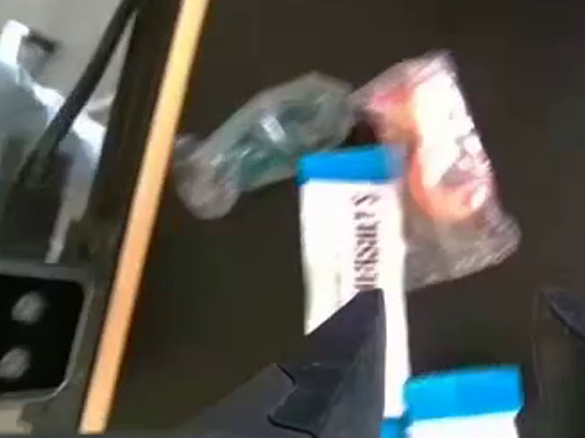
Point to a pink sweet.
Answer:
(439, 179)

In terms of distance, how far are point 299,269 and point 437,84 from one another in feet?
0.25

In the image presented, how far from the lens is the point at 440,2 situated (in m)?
0.19

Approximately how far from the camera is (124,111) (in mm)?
247

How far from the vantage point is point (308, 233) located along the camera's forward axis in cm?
18.0

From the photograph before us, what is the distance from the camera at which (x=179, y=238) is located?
0.23 metres

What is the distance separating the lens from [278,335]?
7.83 inches

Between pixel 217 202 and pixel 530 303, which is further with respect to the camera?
pixel 217 202

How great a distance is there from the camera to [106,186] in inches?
9.61

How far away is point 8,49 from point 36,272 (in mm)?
1462

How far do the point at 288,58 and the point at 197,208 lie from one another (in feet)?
0.21

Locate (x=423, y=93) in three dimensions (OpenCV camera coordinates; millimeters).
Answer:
(40, -39, 175)

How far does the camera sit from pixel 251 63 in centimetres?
22.2

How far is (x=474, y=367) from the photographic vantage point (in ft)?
0.54

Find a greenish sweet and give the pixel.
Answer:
(251, 158)

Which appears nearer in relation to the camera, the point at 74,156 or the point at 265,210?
the point at 265,210

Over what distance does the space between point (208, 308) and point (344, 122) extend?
8.2cm

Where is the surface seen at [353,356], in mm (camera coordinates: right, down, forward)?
(8, 18, 75)

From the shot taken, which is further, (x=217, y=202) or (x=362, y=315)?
(x=217, y=202)
